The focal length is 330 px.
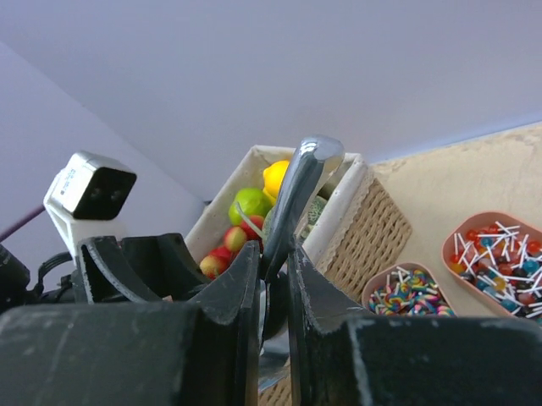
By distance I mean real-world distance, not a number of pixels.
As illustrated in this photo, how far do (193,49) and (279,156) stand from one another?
0.771ft

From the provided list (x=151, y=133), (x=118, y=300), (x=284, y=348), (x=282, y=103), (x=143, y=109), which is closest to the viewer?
(x=284, y=348)

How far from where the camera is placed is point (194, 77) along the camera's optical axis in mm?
612

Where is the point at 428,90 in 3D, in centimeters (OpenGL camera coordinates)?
(23.7, 18.5, -52.0)

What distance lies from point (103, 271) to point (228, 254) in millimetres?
332

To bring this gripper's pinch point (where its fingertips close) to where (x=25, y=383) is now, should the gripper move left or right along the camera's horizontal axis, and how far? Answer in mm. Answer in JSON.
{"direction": "left", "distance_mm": 22}

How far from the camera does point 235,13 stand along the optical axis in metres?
0.494

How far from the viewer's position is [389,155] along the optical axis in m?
0.643

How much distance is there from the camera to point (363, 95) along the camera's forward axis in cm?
55.4

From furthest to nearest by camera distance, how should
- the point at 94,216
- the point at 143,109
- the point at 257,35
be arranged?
the point at 143,109 → the point at 257,35 → the point at 94,216

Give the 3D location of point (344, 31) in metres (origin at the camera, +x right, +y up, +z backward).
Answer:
(0.096, 0.254, -0.476)

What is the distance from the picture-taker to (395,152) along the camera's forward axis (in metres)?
0.634

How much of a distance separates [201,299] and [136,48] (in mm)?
638

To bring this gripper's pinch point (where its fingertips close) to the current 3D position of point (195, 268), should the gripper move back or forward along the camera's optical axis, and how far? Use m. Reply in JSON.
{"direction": "forward", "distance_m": 0.109}

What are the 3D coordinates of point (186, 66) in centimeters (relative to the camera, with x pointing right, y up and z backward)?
(-16.4, 25.5, -59.6)

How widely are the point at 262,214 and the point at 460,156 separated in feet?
1.125

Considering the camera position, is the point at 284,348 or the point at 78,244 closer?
the point at 284,348

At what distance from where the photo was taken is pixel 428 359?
0.103ft

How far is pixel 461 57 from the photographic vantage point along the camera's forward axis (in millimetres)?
465

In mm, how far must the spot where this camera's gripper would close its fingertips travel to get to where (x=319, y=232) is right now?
247

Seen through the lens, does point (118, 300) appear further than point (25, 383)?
Yes

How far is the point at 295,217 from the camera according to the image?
4.66 inches

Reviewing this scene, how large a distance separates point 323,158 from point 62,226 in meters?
0.206

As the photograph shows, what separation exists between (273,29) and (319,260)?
1.156 feet

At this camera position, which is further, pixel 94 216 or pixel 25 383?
pixel 94 216

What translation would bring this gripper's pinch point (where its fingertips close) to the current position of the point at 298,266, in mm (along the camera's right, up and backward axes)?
(9, -3, 32)

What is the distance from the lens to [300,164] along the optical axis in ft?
0.346
